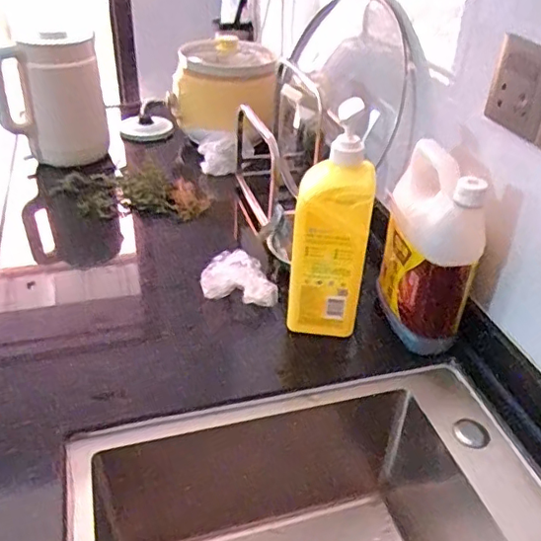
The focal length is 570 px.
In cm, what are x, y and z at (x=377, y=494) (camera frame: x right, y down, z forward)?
(13.9, 29.1, 73.7)

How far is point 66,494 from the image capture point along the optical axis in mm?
529

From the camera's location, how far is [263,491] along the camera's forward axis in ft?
2.231

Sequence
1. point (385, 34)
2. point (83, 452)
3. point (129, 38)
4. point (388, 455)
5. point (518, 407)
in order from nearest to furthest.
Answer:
point (83, 452), point (518, 407), point (388, 455), point (385, 34), point (129, 38)

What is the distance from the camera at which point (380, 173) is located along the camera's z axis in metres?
0.837

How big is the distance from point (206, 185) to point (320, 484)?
23.81 inches

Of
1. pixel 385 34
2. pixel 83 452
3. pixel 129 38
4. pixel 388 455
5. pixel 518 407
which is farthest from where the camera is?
pixel 129 38

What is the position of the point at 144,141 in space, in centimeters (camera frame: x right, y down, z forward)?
(-27.5, -28.2, 124.8)

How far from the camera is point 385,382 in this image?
66.7 centimetres

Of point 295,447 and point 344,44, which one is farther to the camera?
point 344,44

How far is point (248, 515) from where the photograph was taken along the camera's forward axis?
69.1cm

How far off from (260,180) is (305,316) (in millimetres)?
455

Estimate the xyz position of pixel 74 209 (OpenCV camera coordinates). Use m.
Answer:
(-0.320, -0.099, 0.932)

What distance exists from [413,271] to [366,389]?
0.146m

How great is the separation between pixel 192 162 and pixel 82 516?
86.9 cm

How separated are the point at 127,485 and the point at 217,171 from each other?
0.645 meters

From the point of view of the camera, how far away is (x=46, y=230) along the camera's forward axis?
1.187 m

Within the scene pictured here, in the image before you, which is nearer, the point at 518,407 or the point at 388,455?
the point at 518,407

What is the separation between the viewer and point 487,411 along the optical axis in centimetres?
64.5

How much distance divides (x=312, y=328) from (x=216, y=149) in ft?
1.640

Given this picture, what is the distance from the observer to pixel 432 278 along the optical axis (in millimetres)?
639

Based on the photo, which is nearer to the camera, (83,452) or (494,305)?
(83,452)

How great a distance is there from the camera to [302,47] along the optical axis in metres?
1.015
